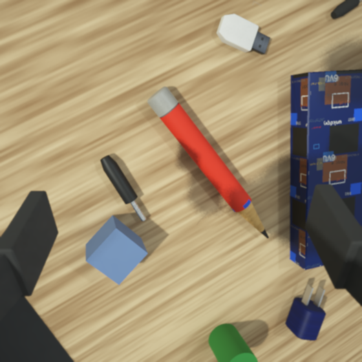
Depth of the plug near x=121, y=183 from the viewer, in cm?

22.2 cm from the camera.

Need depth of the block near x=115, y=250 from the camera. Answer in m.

Around 0.211 m.

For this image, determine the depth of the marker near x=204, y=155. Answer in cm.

Estimated at 22.7 cm.

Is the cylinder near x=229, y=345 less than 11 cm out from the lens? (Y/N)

N

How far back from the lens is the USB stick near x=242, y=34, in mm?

Its depth is about 226 mm.

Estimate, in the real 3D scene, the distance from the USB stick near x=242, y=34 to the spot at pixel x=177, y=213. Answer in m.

It comes to 0.135 m.

